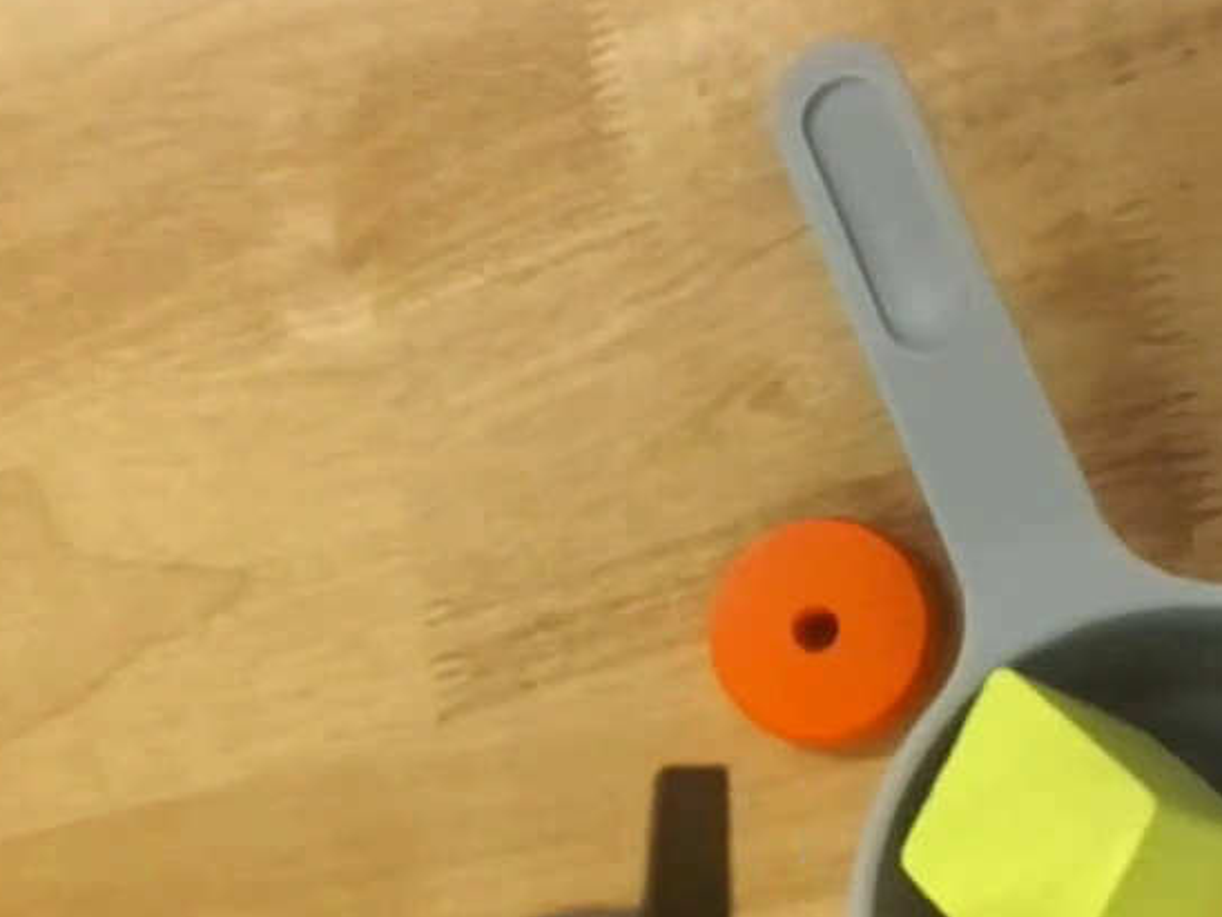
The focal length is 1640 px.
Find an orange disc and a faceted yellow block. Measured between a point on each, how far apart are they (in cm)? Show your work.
Orange disc: pixel (821, 619), depth ≈ 26.5 cm
Faceted yellow block: pixel (1080, 853), depth ≈ 19.2 cm
Difference across the image ≈ 3.9 cm
Depth difference = 26.5 - 19.2 = 7.3 cm
Total distance = √(difference across the image² + depth difference²) = √(3.9² + 7.3²) = 8.3 cm
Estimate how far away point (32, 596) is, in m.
0.317
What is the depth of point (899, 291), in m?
0.212
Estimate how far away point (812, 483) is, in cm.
27.3
